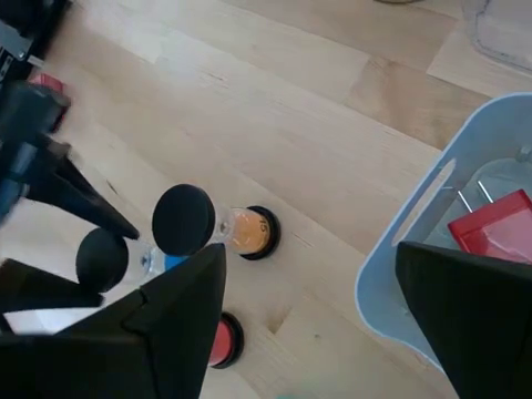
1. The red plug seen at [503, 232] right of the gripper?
yes
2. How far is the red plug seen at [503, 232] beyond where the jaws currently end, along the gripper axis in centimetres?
8.7 centimeters
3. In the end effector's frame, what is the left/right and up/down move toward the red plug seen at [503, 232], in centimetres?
11.5 centimeters to the right, 3.3 centimeters down
